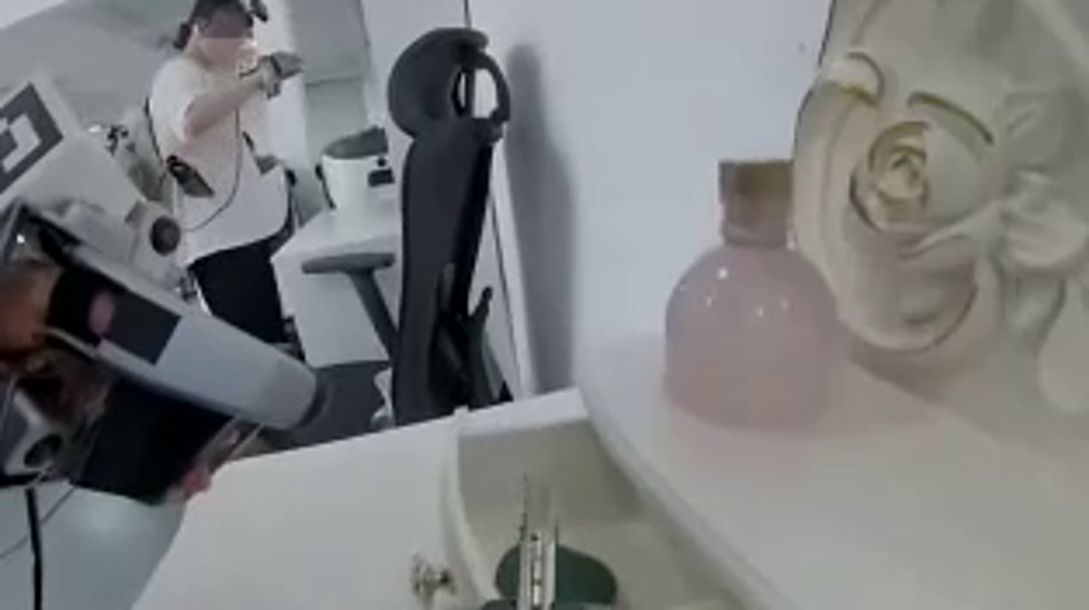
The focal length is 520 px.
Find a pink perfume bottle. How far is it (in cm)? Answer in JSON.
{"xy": [754, 327], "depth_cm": 20.0}
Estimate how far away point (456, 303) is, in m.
1.00
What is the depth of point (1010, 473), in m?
0.16
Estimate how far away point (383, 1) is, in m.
1.15
